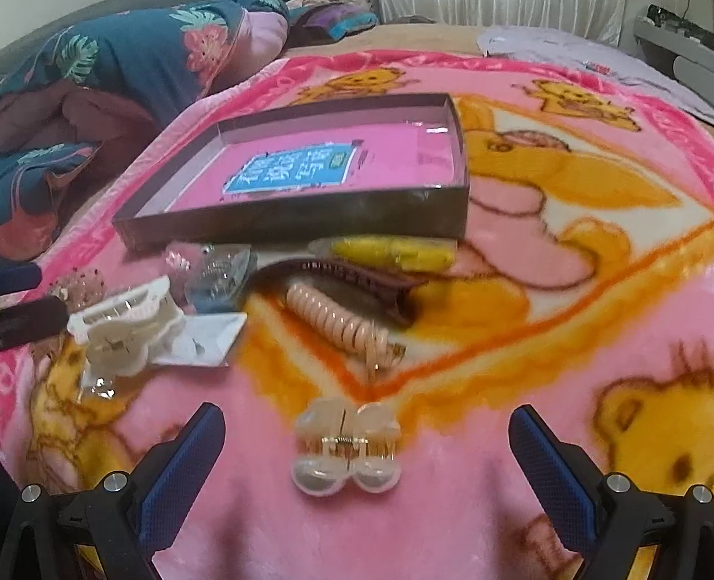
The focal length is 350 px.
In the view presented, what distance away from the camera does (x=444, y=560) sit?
10.2 centimetres

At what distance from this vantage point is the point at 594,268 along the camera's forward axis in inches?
7.62

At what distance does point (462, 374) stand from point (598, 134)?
38.6cm

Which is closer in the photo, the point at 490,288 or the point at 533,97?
the point at 490,288

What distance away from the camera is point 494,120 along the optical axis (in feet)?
1.204

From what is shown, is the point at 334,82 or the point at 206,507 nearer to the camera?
the point at 206,507

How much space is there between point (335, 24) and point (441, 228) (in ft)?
4.223

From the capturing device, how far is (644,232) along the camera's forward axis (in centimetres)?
20.7

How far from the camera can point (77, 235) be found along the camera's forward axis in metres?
0.358

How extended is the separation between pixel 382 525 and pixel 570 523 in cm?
7.9

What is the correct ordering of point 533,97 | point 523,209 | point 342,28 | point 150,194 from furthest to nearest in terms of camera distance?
point 342,28
point 533,97
point 150,194
point 523,209

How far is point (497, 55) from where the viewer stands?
23.28 inches

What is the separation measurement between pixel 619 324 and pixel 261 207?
236 mm

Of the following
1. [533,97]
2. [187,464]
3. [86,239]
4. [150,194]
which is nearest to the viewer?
[187,464]

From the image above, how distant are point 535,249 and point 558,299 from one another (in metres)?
0.045

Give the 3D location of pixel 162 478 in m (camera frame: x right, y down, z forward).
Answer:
(-0.049, 0.046, 0.068)

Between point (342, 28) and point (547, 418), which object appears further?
point (342, 28)

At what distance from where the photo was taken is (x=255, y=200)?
220mm

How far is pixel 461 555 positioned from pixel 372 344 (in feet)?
0.335

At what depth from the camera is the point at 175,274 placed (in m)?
0.207

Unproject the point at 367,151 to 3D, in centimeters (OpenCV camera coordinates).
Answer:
(1.0, -13.7, 32.6)

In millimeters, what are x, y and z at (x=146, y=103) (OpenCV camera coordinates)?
(-360, -324, 455)

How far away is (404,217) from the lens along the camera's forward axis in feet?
0.707
